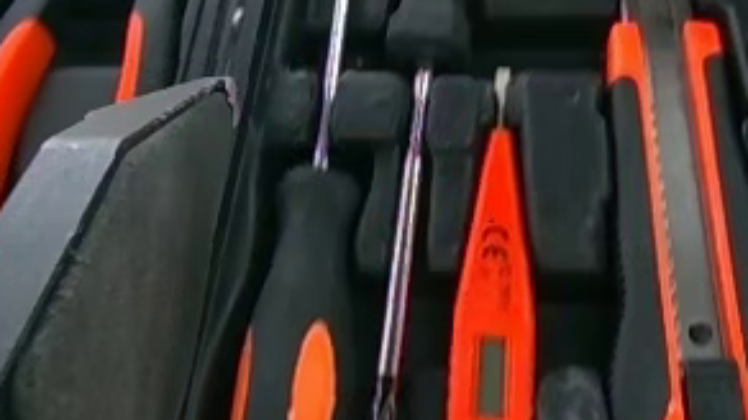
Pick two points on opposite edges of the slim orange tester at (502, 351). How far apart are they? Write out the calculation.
Actual size ≈ 1.7 cm
Opposite edges: (451, 350), (533, 353)
Apparent size = sqrt((533 - 451)^2 + (353 - 350)^2) = 82 px
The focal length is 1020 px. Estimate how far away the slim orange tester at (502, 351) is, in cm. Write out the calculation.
Depth = focal length * actual size / apparent size = 1020 * 1.7 / 82 = 21.1 cm
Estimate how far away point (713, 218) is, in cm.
22.4
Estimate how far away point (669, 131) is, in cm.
23.8
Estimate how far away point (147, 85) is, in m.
0.248
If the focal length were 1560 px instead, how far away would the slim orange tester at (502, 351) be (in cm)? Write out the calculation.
Depth = focal length * actual size / apparent size = 1560 * 1.7 / 82 = 32.3 cm
